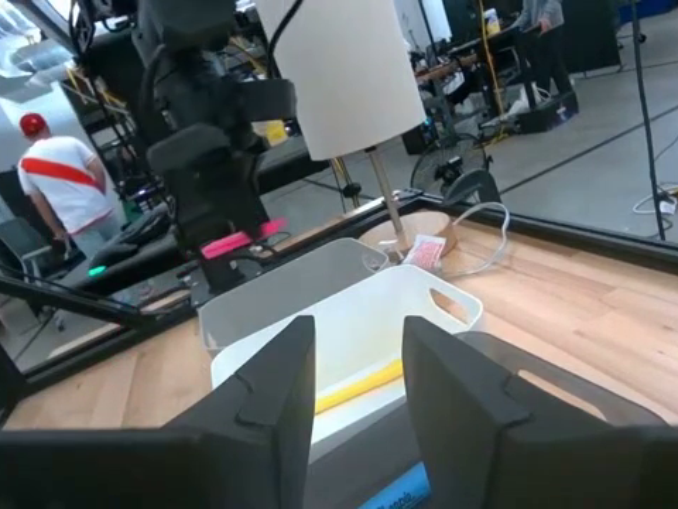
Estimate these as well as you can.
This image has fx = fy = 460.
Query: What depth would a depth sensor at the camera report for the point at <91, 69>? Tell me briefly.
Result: Roughly 0.58 metres.
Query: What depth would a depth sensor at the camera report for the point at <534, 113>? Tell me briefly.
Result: Roughly 4.01 metres.
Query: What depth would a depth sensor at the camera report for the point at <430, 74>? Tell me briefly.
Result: Roughly 4.91 metres.
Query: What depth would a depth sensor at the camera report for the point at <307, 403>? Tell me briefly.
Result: Roughly 0.08 metres.
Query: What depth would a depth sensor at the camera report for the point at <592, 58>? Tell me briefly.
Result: Roughly 4.88 metres.
